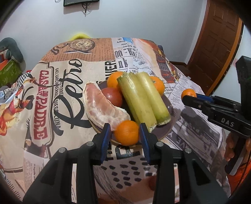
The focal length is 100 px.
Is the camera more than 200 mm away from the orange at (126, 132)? no
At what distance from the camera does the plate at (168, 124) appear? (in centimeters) about 17.8 cm
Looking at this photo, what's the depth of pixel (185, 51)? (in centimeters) about 156.2 cm
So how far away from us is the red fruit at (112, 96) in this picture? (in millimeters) about 171 mm
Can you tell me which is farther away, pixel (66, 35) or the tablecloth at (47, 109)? pixel (66, 35)
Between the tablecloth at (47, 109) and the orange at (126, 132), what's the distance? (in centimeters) about 19.9 cm
